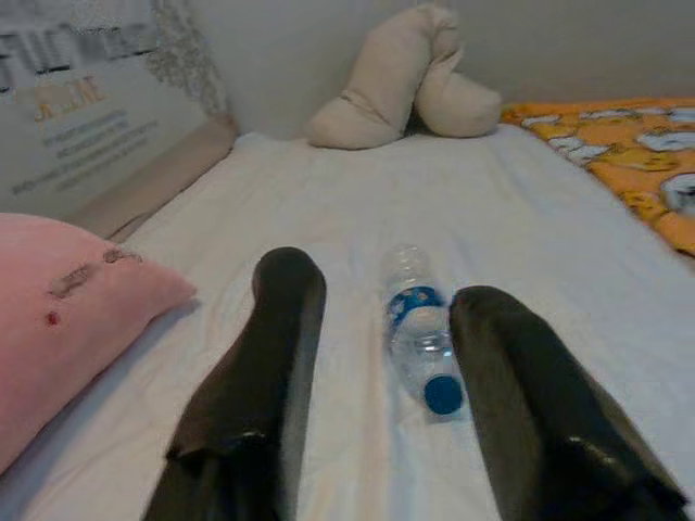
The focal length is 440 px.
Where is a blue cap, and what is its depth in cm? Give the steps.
Location: (442, 390)
Opposite edges: (443, 375), (443, 414)
Size in the image = 414 - 375 = 39 px
Actual size ≈ 3.0 cm
Depth = focal length * actual size / size in the image = 440 * 3.0 / 39 = 33.8 cm
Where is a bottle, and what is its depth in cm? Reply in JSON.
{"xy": [418, 339], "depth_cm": 37.2}
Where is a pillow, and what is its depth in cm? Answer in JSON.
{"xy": [78, 295], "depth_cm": 36.2}
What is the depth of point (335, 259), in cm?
58.0
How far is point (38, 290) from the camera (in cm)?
34.1
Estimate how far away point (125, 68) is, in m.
0.826
